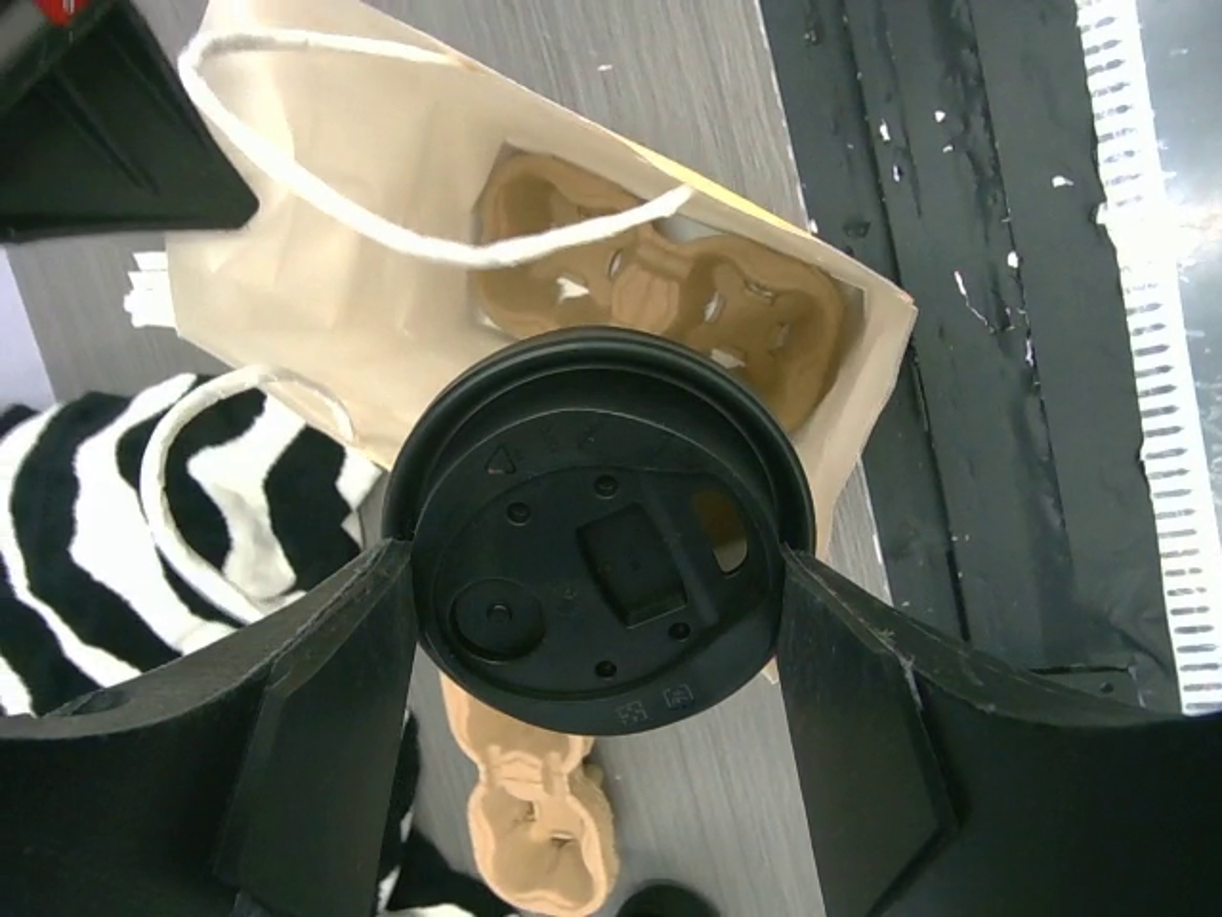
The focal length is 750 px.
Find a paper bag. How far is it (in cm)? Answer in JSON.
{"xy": [287, 287], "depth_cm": 25.6}
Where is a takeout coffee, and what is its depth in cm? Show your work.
Location: (573, 507)
Endpoints: (536, 338), (669, 723)
Size in pixels = sqrt((669 - 536)^2 + (723 - 338)^2) = 407 px
True size: about 8.1 cm
Distance = focal length * true size / size in pixels = 750 * 8.1 / 407 = 14.9 cm
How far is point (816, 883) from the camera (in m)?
0.107
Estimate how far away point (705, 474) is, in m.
0.135
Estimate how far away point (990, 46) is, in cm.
38.2
